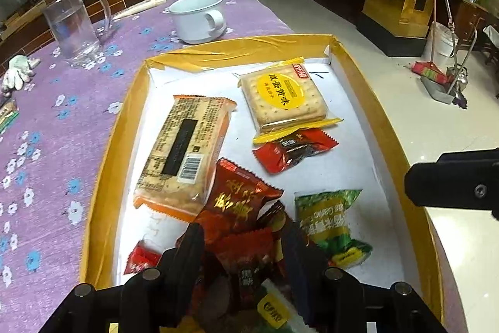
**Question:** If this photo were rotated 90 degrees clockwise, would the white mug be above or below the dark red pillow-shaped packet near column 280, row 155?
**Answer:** Above.

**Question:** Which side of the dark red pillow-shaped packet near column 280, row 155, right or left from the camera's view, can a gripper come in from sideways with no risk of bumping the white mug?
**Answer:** Right.

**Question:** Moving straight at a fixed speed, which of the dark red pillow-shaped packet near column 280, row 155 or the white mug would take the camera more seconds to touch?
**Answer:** The white mug.

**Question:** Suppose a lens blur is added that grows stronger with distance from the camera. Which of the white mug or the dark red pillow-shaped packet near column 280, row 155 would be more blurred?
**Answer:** The white mug.

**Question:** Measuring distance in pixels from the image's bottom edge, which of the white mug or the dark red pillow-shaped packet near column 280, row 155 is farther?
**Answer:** The white mug.

